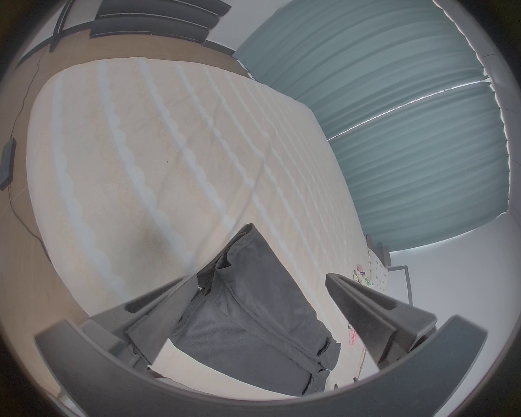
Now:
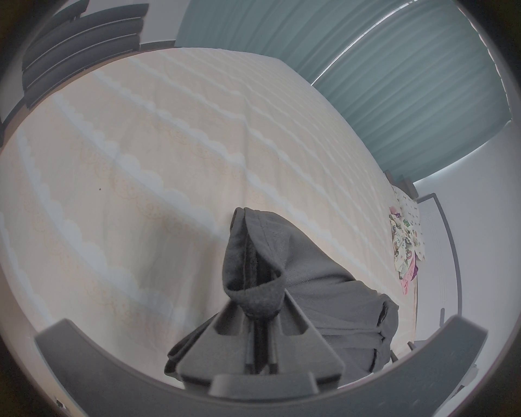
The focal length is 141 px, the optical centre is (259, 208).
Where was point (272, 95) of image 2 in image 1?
[290, 143]
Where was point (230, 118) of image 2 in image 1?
[255, 153]
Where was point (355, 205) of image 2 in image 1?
[322, 247]
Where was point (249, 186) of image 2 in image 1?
[251, 202]
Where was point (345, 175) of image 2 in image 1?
[322, 222]
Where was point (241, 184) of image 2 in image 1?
[247, 198]
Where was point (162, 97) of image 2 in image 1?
[218, 118]
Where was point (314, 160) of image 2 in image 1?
[300, 202]
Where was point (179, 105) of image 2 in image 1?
[227, 130]
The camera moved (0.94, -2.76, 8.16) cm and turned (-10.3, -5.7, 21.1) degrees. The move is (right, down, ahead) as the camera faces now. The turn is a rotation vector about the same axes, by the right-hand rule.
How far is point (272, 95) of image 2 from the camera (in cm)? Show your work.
Match in image 1: (290, 143)
Lens distortion: too large to triangulate
Depth by eye ≈ 29.9 cm
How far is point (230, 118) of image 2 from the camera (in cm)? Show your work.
Match in image 1: (255, 153)
Lens distortion: too large to triangulate
Depth by eye ≈ 18.1 cm
